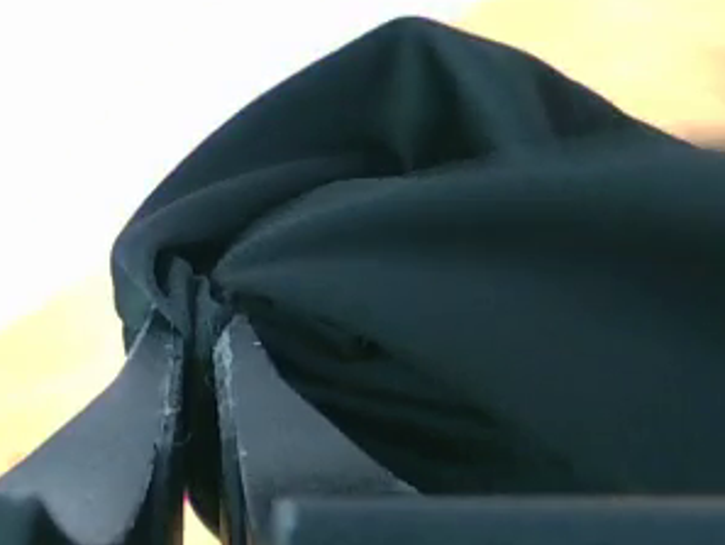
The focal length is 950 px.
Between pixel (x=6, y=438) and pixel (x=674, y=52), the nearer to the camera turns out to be pixel (x=674, y=52).
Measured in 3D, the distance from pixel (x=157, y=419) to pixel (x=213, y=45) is 61 cm.
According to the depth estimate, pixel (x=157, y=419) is 9 cm from the camera.
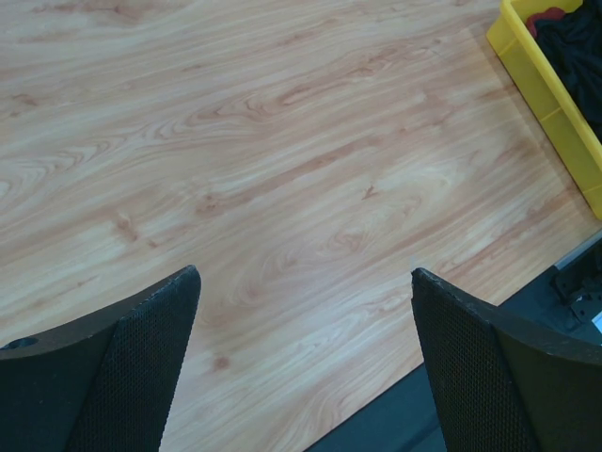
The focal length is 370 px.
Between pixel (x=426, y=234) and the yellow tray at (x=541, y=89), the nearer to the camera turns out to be pixel (x=426, y=234).
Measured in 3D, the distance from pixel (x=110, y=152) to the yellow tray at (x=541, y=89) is 59 cm.
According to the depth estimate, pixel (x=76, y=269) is 36 cm from the camera.
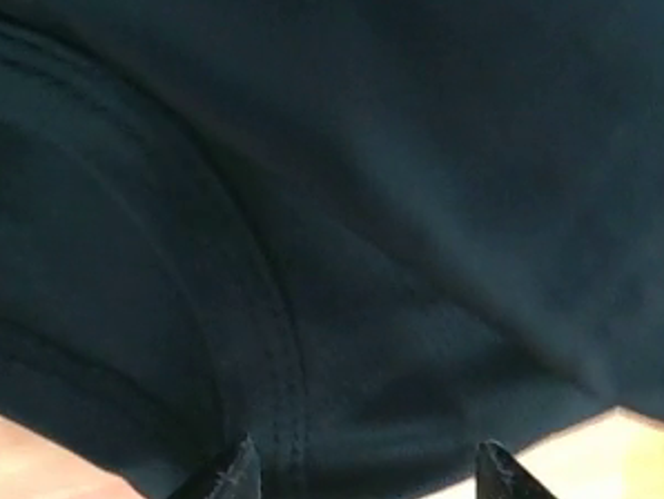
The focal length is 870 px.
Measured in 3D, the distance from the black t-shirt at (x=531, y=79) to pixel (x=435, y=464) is 7 cm.
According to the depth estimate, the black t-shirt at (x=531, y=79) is 13 cm from the camera.
